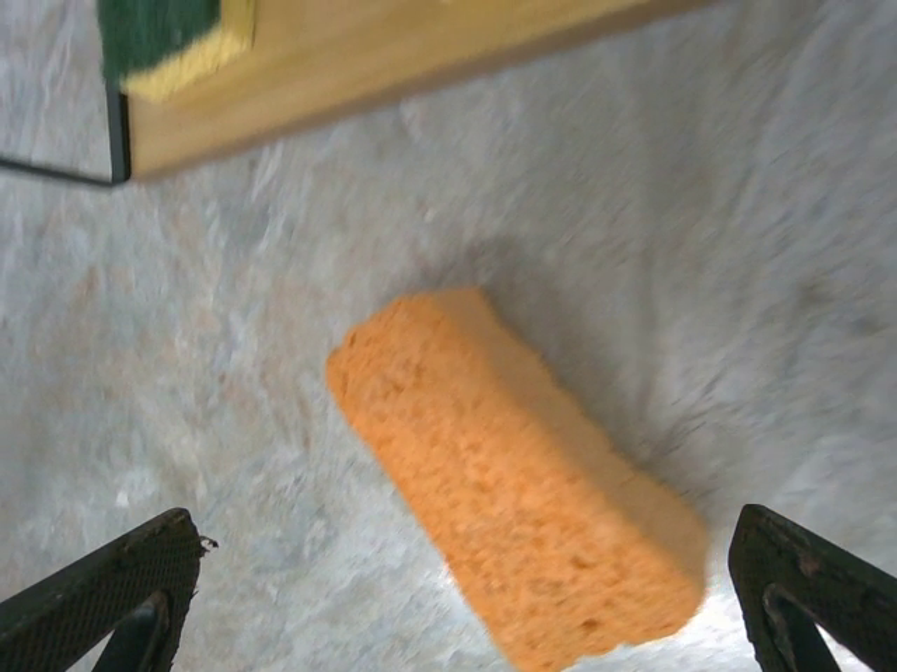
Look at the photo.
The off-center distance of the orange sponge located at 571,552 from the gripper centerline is 3cm right.
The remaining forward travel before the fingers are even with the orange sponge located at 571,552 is 3cm.
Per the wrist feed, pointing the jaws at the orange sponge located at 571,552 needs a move down.
